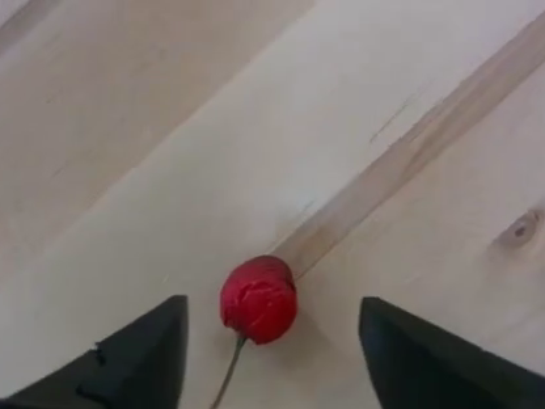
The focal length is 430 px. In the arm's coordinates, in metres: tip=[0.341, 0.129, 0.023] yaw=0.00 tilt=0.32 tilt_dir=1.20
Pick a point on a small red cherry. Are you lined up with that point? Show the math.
Small red cherry: pixel (258, 300)
Going straight down, the gripper lands at: (276, 315)
Error right in the picture ≈ -0.004 m
Error up in the picture ≈ 0.004 m
Picture right, in the arm's axes = (cos(yaw), sin(yaw)) = (cos(0.00), sin(0.00)) = (1.000, 0.000)
Picture up, in the arm's axes = (-sin(yaw), cos(yaw)) = (0.000, 1.000)
Move = error right × picture right + error up × picture up = -0.004 × (1.000, 0.000) + 0.004 × (0.000, 1.000) = (-0.004, 0.004) m
Target = tip + move = (0.341, 0.129) + (-0.004, 0.004) = (0.337, 0.133) m
Distance to move = √((-0.004)² + 0.004²) = 0.006 m
Lined up (within 0.02 m)? 0.006 < 0.02, so yes
